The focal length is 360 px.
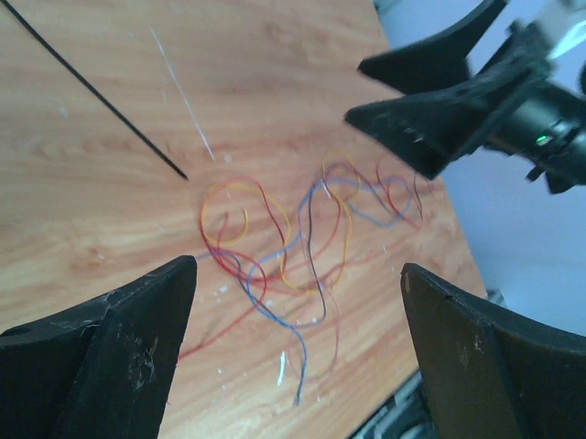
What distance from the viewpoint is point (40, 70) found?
31.3 cm

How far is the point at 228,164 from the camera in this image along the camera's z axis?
0.42 m

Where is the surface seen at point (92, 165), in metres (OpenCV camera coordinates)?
(-0.185, -0.051, 0.318)

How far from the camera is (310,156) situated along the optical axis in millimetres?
515

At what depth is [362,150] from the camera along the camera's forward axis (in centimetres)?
60.4

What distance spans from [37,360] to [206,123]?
1.261 ft

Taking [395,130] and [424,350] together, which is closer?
[424,350]

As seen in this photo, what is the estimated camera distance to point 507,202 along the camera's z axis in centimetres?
75.7

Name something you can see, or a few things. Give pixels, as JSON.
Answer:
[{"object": "wires", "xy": [293, 238]}]

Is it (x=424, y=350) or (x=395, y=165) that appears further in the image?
(x=395, y=165)

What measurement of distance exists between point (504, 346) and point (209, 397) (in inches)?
12.29

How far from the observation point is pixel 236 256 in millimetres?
387

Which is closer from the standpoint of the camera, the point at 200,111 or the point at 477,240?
the point at 200,111

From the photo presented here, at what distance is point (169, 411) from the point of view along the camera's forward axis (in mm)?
301

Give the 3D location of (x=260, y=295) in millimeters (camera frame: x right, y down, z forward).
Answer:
(-42, 80, 393)

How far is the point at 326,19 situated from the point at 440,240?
469 millimetres

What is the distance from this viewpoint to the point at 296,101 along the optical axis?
20.83 inches

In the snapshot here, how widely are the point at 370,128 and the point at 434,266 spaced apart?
0.46 meters
